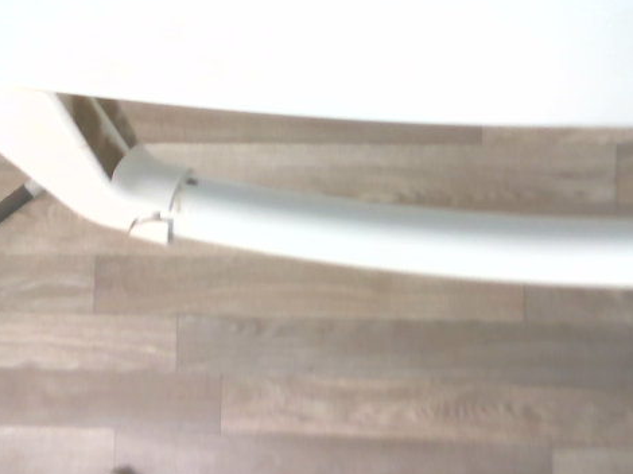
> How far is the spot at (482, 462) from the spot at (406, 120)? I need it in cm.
around 75.2 cm
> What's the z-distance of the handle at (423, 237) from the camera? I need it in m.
around 0.254 m
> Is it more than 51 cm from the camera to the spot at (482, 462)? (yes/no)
yes
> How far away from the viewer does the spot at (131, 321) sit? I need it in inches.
around 37.1 in
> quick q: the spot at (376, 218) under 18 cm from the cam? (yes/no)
no
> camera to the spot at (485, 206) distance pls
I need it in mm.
around 916 mm
